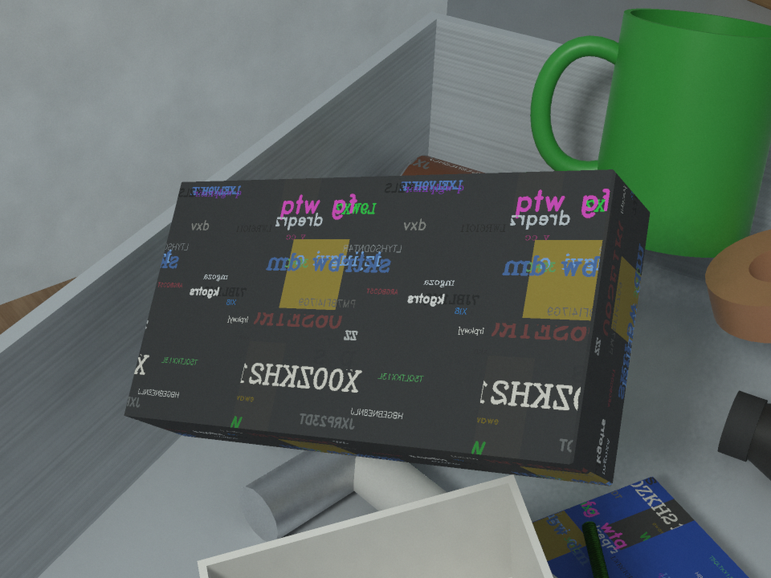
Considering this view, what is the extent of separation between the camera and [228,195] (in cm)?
44.5

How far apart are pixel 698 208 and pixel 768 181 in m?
0.101

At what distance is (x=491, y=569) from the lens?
1.402 feet

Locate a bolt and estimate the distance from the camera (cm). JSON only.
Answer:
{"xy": [594, 550], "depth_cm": 47.7}

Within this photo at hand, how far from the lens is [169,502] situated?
531mm

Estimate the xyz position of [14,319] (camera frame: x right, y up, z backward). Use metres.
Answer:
(-0.198, -0.016, -0.637)

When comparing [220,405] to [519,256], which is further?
[220,405]

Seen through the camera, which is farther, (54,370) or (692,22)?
(692,22)

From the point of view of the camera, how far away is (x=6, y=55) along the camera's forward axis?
0.760m

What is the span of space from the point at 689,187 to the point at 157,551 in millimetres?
287

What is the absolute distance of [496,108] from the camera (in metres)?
0.690

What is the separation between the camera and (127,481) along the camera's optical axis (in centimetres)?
53.4

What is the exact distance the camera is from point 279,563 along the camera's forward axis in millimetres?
388

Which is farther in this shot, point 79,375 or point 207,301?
point 79,375

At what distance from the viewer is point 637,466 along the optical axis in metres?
0.559

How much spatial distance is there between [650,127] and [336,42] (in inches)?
16.86

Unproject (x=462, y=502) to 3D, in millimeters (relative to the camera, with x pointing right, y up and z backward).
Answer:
(25, -69, -389)

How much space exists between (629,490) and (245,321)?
0.648 ft
